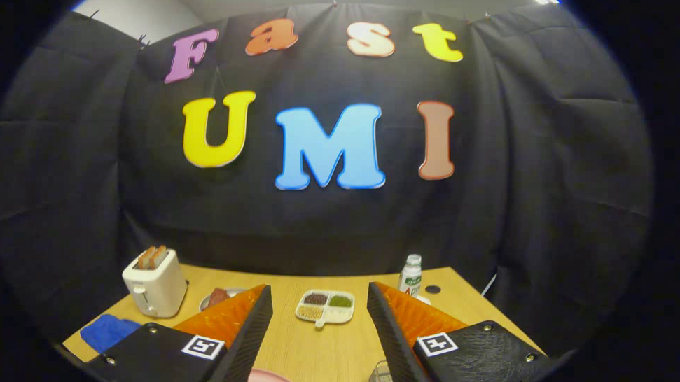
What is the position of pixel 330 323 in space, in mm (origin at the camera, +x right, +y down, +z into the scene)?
(-14, 305, 389)

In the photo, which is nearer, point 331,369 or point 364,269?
point 331,369

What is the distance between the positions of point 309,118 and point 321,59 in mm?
211

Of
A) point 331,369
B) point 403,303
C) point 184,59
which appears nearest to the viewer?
point 403,303

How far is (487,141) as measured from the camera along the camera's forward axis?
0.548 metres

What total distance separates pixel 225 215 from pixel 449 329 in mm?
572

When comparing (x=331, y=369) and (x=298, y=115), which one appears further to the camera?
(x=298, y=115)

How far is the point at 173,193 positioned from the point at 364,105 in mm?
588

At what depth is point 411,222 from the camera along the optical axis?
1.911 feet

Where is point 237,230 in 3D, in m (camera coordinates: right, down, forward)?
(-0.265, 0.118, 0.548)

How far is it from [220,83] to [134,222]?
1.870ft

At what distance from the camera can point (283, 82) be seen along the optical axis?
0.530 m

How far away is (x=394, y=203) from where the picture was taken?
572mm

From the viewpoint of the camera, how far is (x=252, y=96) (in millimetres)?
523

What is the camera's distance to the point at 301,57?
0.529m

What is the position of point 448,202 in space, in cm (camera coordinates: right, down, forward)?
(30.1, 3.5, 58.5)

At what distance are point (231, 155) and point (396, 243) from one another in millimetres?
504

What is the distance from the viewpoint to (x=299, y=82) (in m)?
0.530

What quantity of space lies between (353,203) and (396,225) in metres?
0.133

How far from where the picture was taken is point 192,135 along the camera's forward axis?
1.709 ft

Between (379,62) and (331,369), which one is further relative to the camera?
(379,62)

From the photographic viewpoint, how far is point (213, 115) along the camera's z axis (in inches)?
20.62

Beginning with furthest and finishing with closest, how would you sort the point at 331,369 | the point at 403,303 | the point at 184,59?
the point at 184,59 > the point at 331,369 > the point at 403,303
